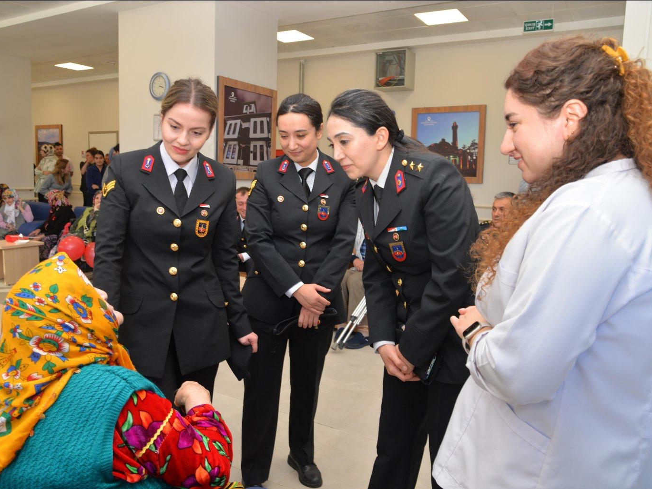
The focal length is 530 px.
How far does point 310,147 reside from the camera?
2.24m

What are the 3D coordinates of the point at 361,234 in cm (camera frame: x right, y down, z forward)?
(34, -9, 504)

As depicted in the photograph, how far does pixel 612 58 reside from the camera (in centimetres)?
99

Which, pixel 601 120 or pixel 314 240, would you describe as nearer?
pixel 601 120

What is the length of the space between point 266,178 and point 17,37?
8.15 meters

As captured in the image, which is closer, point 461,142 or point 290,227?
point 290,227

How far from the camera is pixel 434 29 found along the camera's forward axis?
7607 millimetres

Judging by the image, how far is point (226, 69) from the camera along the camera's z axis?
6.09 metres

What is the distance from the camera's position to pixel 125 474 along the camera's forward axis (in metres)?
1.04

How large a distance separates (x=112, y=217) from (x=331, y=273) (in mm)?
904

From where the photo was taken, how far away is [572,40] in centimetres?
103

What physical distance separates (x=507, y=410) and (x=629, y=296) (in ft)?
1.08

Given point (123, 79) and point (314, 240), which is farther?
point (123, 79)

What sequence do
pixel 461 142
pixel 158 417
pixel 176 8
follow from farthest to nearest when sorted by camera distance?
pixel 461 142
pixel 176 8
pixel 158 417

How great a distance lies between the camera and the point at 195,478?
1099 mm

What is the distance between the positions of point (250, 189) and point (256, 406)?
0.95 metres

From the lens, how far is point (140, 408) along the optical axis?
3.55 ft

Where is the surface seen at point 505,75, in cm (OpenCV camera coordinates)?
(257, -242, 766)

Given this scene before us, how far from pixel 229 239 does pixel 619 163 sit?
1.32 meters

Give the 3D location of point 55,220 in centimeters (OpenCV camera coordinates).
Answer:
(-386, -34, 746)

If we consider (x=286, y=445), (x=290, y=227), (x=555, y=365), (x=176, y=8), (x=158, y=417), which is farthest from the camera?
(x=176, y=8)

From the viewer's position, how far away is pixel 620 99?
991 millimetres

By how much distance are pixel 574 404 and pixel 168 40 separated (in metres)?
6.37
